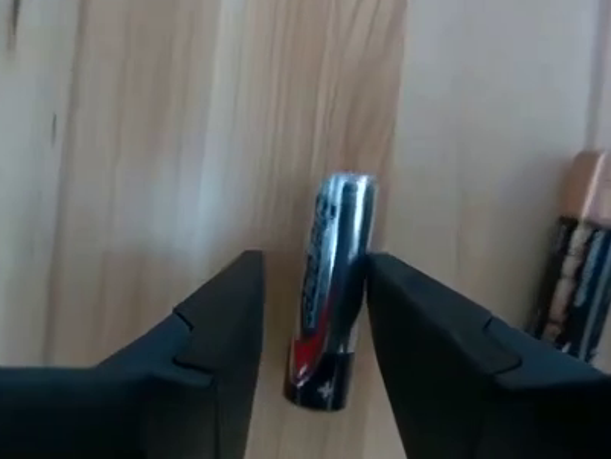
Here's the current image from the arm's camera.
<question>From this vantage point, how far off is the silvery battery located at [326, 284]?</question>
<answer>10.1 cm</answer>
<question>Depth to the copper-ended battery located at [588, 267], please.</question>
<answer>10.0 cm</answer>
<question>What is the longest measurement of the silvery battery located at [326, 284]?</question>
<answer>4.9 cm</answer>
